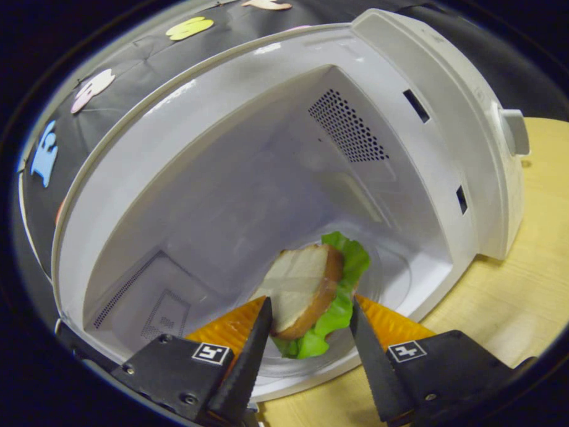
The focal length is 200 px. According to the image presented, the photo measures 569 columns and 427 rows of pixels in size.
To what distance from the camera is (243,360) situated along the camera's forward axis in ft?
0.205

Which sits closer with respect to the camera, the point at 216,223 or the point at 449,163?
the point at 449,163

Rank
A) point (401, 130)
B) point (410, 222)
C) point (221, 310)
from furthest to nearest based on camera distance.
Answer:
1. point (221, 310)
2. point (410, 222)
3. point (401, 130)

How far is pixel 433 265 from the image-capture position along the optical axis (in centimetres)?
12.8

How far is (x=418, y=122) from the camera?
0.256ft

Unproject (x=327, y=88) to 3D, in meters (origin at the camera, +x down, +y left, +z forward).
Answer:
(-0.077, -0.021, 0.085)

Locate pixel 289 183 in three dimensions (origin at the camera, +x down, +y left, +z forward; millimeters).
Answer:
(-56, -8, 324)

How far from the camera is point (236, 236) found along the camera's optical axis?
12.74 inches

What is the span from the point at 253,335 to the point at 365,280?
0.429 ft

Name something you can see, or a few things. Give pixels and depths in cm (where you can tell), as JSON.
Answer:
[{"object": "sandwich", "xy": [309, 291]}, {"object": "glass turntable", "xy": [380, 285]}, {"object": "microwave oven", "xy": [250, 179], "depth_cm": 30.7}]

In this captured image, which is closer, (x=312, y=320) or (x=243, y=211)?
(x=312, y=320)

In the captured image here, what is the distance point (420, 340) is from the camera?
0.055 m

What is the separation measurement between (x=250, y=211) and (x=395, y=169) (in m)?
0.253

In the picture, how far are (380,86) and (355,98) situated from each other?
1.7 cm

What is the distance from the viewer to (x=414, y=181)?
93 mm

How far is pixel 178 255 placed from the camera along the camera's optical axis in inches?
11.17

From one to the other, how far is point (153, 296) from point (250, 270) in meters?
0.182

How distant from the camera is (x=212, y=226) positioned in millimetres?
306
